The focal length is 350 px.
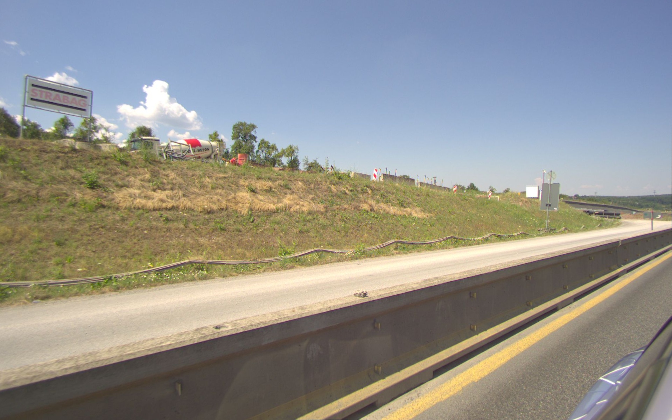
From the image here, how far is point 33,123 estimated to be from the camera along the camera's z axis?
72.3m

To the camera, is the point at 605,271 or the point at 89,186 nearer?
the point at 605,271

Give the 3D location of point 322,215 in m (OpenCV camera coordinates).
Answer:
(-0.42, 0.45, 16.44)

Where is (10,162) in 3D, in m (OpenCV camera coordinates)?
(-10.17, -1.34, 11.01)

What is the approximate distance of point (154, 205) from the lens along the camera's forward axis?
483 inches

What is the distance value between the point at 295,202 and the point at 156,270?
365 inches

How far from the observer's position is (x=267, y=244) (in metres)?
12.3

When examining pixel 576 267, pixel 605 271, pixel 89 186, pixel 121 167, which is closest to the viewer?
pixel 576 267

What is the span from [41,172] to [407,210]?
17465 mm

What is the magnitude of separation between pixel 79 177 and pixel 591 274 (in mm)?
14746

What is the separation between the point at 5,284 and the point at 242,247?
6212mm

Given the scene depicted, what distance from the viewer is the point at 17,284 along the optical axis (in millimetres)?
6251

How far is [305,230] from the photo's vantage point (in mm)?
14424

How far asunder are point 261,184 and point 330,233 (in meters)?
4.46

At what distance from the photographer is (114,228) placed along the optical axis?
10.5 metres

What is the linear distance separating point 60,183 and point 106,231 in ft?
9.49

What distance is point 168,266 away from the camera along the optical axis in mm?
7822

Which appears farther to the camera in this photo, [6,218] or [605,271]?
[6,218]

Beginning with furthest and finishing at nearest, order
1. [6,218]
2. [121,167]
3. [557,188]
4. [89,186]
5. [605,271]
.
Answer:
1. [557,188]
2. [121,167]
3. [89,186]
4. [6,218]
5. [605,271]

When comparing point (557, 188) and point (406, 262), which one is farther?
point (557, 188)

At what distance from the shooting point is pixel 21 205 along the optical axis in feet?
32.3

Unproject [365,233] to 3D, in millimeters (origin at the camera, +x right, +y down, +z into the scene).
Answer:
(1591, 1218, 16094)

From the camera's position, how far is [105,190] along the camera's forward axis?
12046 millimetres
